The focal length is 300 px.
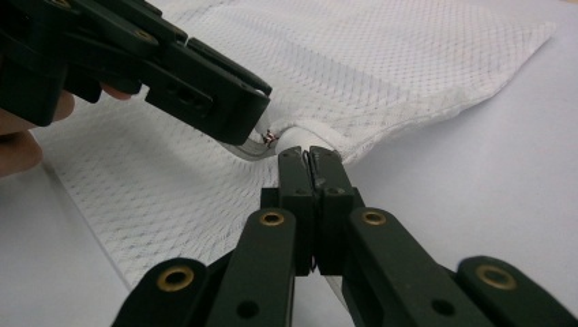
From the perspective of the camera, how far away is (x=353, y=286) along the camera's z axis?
71 millimetres

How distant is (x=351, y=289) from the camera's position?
0.073 meters

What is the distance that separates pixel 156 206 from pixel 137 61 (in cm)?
8.6

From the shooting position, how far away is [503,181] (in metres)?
0.159

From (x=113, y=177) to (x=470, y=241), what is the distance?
19.6cm

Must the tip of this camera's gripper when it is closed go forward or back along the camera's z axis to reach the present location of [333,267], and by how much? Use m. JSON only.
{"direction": "back", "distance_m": 0.032}

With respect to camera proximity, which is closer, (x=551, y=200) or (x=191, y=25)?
(x=551, y=200)

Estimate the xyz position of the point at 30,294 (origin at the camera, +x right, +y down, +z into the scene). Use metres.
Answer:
(-0.116, 0.060, 0.133)

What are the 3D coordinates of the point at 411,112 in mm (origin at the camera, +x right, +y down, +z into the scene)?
(74, -31, 179)

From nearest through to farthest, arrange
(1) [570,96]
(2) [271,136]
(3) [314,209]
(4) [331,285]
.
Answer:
1. (3) [314,209]
2. (4) [331,285]
3. (2) [271,136]
4. (1) [570,96]

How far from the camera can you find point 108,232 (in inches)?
5.97

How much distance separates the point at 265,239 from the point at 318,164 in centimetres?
3.7

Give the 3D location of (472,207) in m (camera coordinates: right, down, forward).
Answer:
(0.094, 0.023, 0.150)

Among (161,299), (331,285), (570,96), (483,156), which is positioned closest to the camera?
(161,299)

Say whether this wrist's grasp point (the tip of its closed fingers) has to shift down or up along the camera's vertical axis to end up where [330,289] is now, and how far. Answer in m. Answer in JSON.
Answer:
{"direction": "down", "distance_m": 0.048}

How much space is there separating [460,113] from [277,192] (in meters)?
0.163

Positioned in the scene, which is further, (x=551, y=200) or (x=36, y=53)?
(x=551, y=200)

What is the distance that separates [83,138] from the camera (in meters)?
0.197

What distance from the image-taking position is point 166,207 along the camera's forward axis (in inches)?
6.30

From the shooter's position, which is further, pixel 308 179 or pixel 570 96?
pixel 570 96

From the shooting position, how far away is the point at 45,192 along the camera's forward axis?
171mm

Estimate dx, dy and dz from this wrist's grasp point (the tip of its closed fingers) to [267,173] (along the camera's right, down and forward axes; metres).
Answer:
(-0.020, -0.001, 0.052)

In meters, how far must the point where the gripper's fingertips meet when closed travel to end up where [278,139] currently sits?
0.037

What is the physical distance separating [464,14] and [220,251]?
0.318 meters

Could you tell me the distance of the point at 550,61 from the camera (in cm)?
23.2

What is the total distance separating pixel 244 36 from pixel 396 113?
0.564 feet

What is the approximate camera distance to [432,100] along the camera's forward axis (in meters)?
0.189
